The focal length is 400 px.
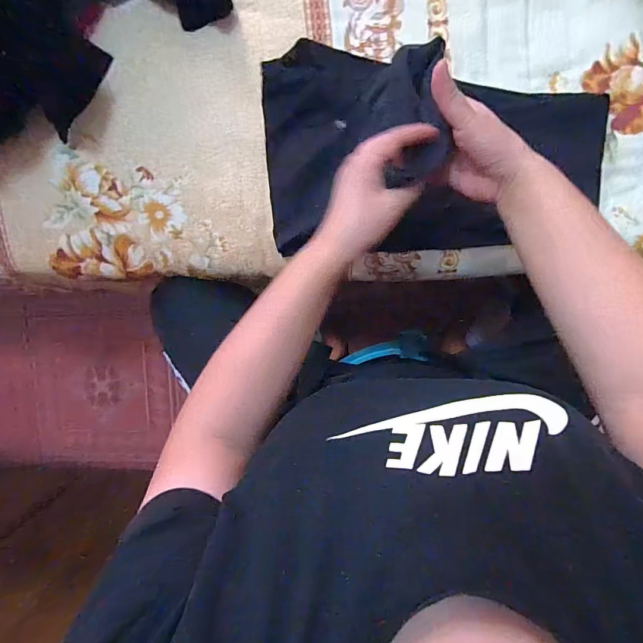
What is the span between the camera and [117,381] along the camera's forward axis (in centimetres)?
110.8

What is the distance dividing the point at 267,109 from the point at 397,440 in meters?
0.414

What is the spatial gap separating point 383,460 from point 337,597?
0.081 m

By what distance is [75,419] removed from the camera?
1.143 meters

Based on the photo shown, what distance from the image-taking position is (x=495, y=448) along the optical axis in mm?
246

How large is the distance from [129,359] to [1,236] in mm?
601

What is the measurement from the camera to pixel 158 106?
1.690 feet

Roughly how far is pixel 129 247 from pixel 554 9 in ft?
1.965

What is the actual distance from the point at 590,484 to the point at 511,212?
0.719 ft

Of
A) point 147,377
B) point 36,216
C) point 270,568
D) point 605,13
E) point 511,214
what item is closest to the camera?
point 270,568

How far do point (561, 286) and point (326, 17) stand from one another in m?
0.415

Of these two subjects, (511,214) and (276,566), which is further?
(511,214)

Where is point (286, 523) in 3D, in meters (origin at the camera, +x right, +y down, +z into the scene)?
(-0.019, 0.111, 0.221)

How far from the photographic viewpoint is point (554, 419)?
0.257 meters

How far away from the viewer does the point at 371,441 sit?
0.853ft

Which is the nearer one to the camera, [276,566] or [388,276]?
[276,566]

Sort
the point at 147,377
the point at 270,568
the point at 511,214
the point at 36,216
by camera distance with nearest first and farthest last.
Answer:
the point at 270,568 < the point at 511,214 < the point at 36,216 < the point at 147,377

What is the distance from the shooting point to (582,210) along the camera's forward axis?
0.309 m

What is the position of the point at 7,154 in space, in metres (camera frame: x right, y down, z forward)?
(-0.402, -0.213, 0.515)

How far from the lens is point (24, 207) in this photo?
1.762 feet

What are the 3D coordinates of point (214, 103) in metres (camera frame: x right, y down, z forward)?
(-0.135, -0.276, 0.509)

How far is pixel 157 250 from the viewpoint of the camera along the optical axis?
1.767ft
